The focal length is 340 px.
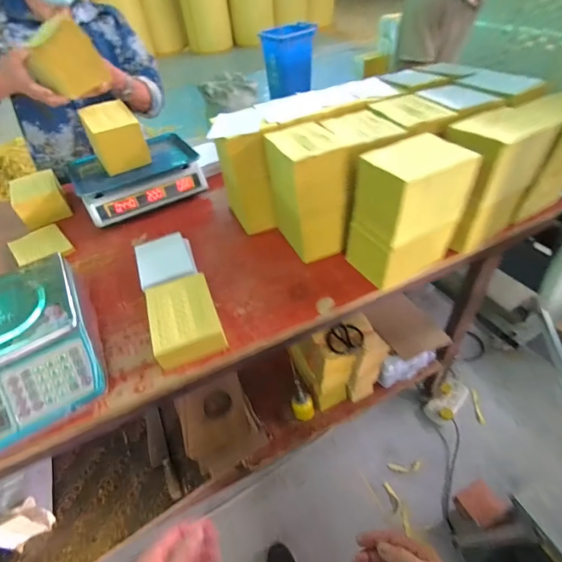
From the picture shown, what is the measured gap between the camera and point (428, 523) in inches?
44.32

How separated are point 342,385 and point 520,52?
0.99m

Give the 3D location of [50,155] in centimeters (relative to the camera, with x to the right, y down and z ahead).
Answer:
(-74.9, -40.8, 110.4)

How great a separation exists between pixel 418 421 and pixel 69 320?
1257mm

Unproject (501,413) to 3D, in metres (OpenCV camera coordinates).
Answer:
(0.941, 0.565, 1.451)

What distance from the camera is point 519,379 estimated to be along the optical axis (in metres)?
1.44

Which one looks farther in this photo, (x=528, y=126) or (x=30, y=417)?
(x=528, y=126)

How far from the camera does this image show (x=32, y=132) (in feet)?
3.44

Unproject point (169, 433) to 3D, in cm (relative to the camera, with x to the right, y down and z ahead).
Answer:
(-33.5, 45.7, 102.1)

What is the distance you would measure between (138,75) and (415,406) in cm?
154.8

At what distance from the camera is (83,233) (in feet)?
2.92

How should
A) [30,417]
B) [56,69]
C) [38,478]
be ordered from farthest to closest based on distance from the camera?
1. [38,478]
2. [56,69]
3. [30,417]

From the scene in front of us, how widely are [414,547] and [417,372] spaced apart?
28.00 inches

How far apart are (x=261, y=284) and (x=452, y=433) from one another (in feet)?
3.45

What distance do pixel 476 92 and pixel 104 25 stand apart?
3.555ft

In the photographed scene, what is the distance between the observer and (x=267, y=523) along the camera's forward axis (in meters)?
1.17

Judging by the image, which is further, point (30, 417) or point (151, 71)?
point (151, 71)

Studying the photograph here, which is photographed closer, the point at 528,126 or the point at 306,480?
the point at 528,126

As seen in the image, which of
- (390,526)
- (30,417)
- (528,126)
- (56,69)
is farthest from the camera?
(390,526)

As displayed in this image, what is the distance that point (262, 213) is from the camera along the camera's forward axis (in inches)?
32.38

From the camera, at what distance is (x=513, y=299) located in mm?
1539

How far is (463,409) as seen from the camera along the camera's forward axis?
133.7 centimetres

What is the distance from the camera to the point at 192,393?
0.95 m
